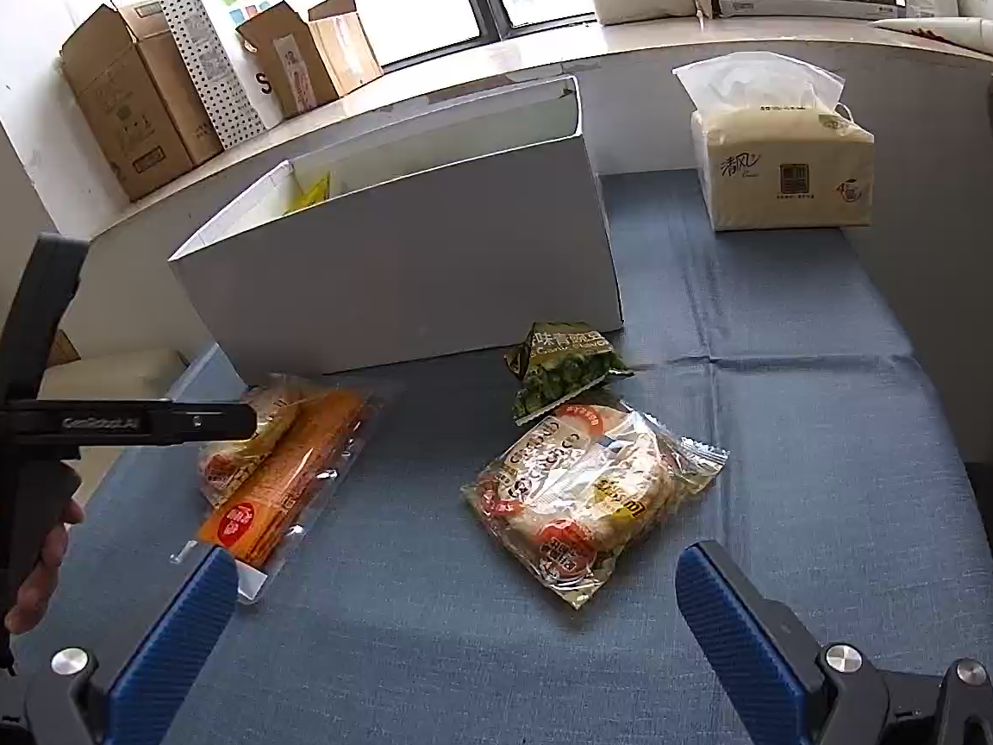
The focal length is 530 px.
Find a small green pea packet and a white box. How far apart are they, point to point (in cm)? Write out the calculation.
Small green pea packet: pixel (558, 360), depth ≈ 24.6 cm
White box: pixel (462, 224), depth ≈ 27.3 cm
Difference in the image plane ≈ 8.7 cm
Depth difference = 27.3 − 24.6 = 2.7 cm
Total distance = √(difference in the image plane² + depth difference²) = √(8.7² + 2.7²) = 9.1 cm
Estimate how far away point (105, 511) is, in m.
0.337
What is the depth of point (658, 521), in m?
0.197
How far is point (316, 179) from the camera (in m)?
0.476
